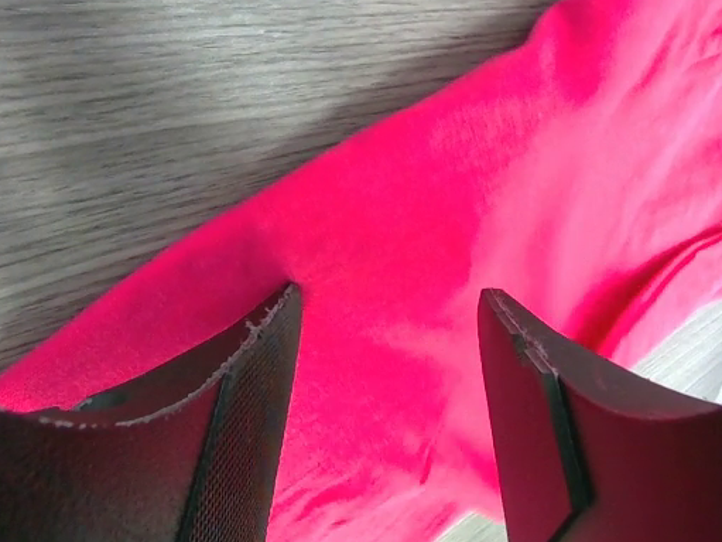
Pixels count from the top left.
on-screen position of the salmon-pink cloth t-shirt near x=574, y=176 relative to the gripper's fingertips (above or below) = Above.
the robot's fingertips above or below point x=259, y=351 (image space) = Above.
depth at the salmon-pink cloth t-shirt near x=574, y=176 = 7 inches.
